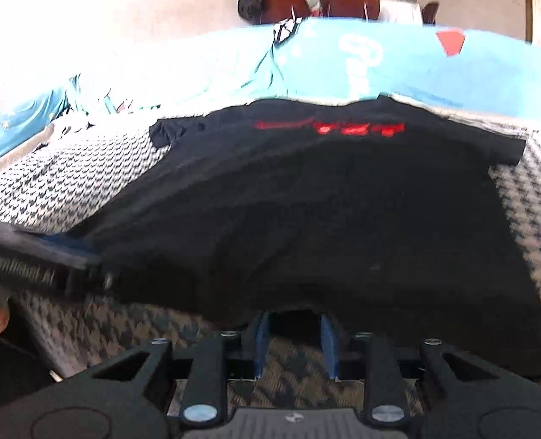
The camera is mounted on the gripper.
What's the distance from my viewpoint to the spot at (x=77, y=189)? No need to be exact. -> around 44 cm
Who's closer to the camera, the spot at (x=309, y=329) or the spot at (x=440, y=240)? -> the spot at (x=309, y=329)
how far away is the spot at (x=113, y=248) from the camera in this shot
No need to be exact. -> around 27 cm
